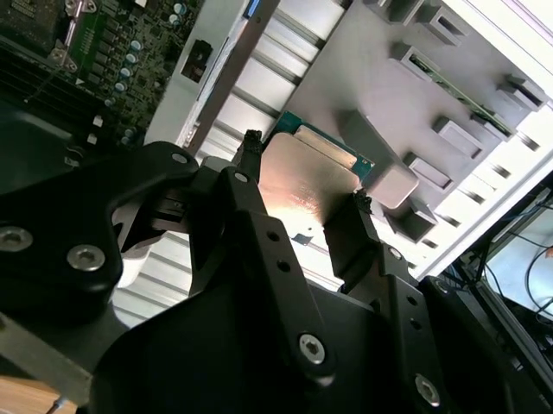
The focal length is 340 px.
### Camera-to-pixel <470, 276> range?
1.178 meters

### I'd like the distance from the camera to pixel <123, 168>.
0.091 meters

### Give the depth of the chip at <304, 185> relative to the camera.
0.145 meters

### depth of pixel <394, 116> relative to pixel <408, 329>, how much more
0.271 meters

